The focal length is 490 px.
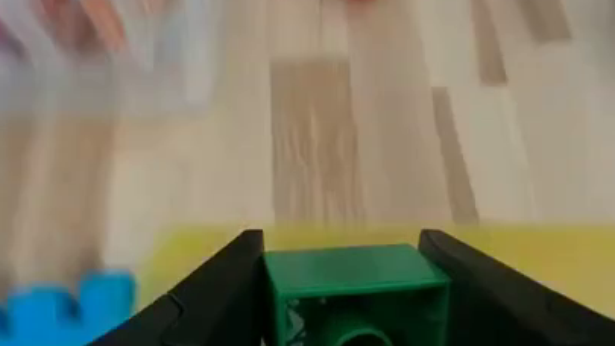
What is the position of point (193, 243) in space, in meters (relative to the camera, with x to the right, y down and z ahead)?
(-0.043, 0.027, 0.185)

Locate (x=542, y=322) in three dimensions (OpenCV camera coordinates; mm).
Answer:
(31, 20, 65)

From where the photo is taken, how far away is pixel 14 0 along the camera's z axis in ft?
0.762

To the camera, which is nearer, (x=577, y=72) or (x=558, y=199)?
(x=558, y=199)

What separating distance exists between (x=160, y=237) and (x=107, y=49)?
4.87 inches

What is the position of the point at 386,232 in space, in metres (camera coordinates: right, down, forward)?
(0.039, 0.030, 0.244)

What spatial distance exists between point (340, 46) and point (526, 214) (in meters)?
0.137

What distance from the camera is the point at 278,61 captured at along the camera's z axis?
28.5 centimetres

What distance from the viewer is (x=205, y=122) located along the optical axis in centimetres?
27.1

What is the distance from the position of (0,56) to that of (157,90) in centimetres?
8.8

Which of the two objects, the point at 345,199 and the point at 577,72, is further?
the point at 577,72

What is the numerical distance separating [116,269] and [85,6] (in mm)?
128

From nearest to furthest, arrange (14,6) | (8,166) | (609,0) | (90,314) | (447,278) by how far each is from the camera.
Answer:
(447,278) < (90,314) < (14,6) < (8,166) < (609,0)

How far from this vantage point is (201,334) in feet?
0.202

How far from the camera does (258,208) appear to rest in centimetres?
25.1

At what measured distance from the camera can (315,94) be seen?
275 millimetres

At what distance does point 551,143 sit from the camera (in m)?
0.260

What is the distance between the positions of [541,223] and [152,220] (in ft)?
0.639

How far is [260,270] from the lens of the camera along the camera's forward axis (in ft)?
0.295

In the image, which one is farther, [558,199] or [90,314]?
[558,199]

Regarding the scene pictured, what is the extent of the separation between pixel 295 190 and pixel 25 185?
0.145 metres

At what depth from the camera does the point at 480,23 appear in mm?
291

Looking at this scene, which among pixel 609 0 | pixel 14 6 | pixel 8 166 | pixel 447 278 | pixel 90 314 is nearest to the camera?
pixel 447 278
